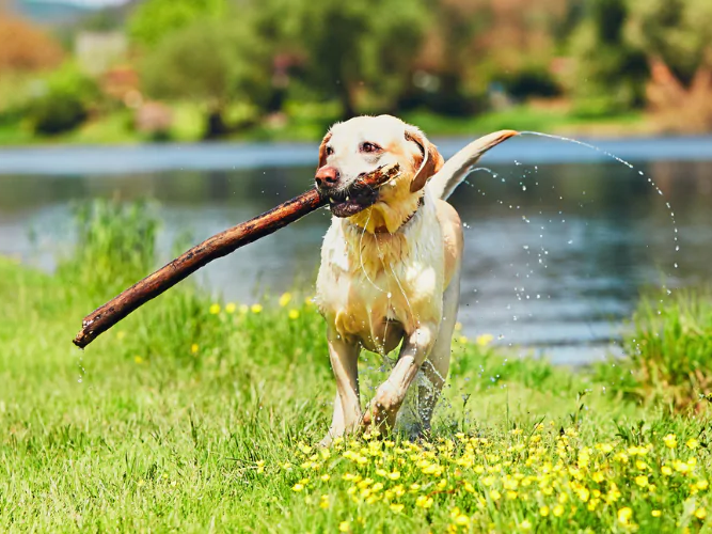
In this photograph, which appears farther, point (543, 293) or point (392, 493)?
point (543, 293)

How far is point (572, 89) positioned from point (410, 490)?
230ft

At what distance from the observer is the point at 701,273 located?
17.9 metres

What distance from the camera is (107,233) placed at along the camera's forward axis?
12.3m

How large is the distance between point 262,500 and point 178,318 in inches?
170

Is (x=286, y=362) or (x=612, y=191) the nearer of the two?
(x=286, y=362)

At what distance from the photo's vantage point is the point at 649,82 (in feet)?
240

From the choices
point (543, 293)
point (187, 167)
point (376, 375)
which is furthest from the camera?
point (187, 167)

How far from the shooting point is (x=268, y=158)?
196 ft

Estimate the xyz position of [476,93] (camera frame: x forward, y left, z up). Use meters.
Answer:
(78.63, -8.54, 12.28)

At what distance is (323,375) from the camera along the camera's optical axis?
836 cm

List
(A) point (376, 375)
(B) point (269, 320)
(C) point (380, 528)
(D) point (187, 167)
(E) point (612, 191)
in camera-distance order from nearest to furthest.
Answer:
(C) point (380, 528) < (A) point (376, 375) < (B) point (269, 320) < (E) point (612, 191) < (D) point (187, 167)

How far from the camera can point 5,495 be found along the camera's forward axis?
5.50m

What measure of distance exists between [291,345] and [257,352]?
0.28m

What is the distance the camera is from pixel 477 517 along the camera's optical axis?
4509mm

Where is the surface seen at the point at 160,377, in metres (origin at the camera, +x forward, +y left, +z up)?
(8.52, 1.49, -0.84)

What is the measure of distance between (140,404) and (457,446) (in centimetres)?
270

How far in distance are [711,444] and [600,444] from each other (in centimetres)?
71

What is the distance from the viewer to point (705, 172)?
43.6 meters

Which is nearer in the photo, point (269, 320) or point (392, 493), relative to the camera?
point (392, 493)

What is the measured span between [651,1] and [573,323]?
59.7 m

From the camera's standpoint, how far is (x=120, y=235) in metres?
12.4

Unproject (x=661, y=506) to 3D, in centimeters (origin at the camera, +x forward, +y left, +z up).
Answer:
(449, -124, -97)
